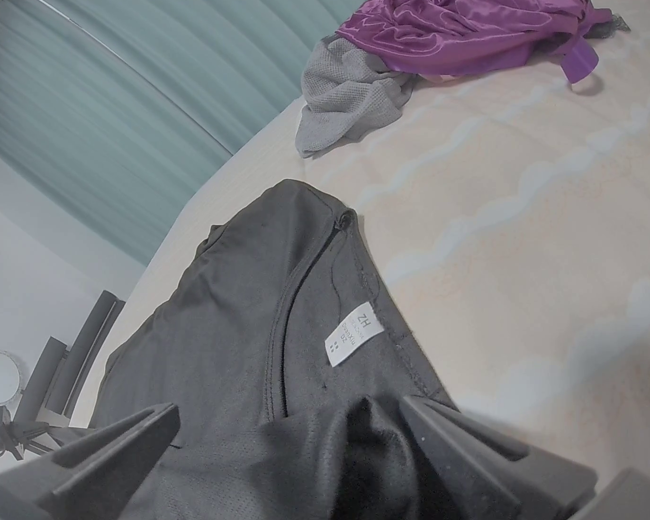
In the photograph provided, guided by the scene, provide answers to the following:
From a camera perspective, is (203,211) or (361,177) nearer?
(361,177)

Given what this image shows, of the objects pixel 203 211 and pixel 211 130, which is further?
pixel 211 130

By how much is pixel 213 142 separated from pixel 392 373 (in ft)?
5.69

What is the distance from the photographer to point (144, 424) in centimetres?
5.5

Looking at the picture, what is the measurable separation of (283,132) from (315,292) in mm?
573

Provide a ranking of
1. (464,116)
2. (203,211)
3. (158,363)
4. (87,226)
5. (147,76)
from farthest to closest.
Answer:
(87,226)
(147,76)
(203,211)
(158,363)
(464,116)

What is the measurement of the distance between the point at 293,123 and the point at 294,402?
2.149 ft

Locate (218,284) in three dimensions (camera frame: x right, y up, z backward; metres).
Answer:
(-0.112, -0.025, -0.241)

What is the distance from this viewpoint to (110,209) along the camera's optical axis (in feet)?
5.55

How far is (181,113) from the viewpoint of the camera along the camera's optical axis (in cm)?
127.1

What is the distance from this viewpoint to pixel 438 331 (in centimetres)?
9.9

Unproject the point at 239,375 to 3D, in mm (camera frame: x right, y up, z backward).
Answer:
(-57, -78, -149)

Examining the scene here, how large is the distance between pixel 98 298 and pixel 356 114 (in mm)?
2505

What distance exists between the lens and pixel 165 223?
1862 millimetres

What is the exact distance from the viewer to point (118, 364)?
0.34 m

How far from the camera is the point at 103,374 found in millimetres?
422

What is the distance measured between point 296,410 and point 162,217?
2.24m

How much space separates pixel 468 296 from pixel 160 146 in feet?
6.35

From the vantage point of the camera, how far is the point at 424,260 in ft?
0.41

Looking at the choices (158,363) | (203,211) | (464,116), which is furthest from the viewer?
(203,211)

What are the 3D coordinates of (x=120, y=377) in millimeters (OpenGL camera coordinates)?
(-336, -192, -289)

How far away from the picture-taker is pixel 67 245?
59.21 inches

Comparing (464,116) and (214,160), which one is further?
(214,160)
